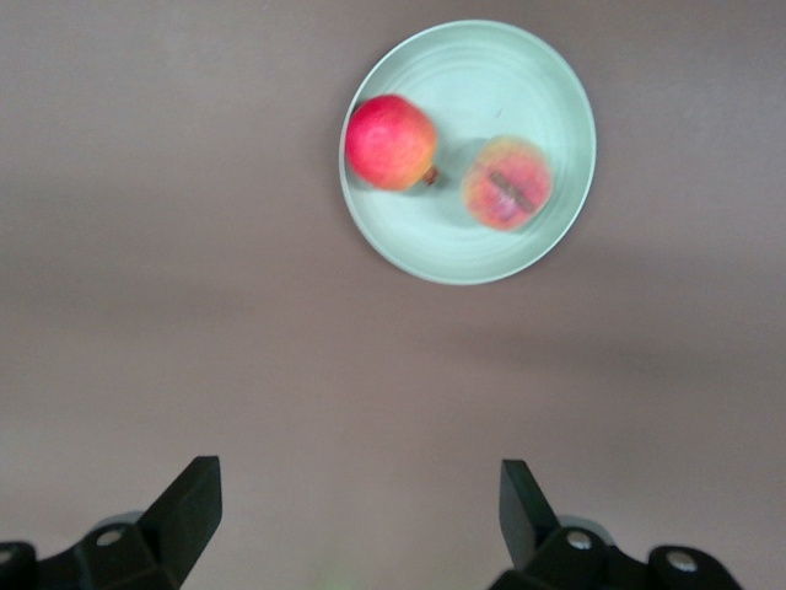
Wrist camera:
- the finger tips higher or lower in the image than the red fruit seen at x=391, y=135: lower
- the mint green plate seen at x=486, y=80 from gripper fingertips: 36.8 cm
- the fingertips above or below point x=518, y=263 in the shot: below
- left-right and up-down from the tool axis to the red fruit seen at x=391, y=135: right by 0.9 cm, then up by 16.0 cm
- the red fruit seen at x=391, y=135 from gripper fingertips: 27.8 cm
